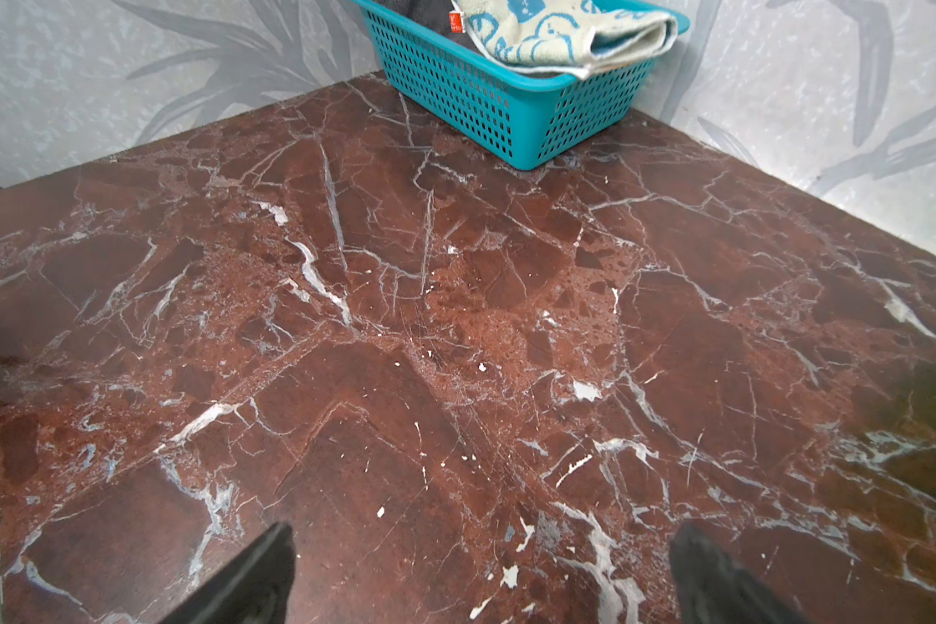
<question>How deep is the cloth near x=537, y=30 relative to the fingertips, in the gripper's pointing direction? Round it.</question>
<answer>Approximately 39 cm.</answer>
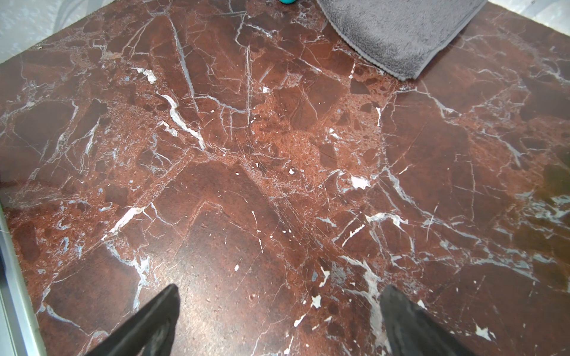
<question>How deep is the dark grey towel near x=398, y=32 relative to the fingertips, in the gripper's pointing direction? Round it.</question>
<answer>Approximately 28 cm.</answer>
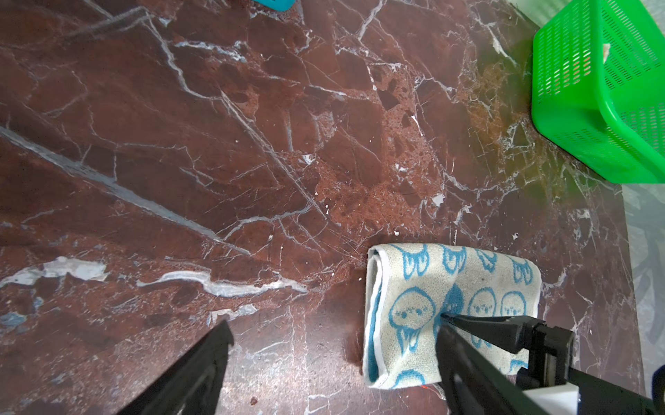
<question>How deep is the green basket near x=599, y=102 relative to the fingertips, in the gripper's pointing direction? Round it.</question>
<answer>Approximately 26 cm.</answer>
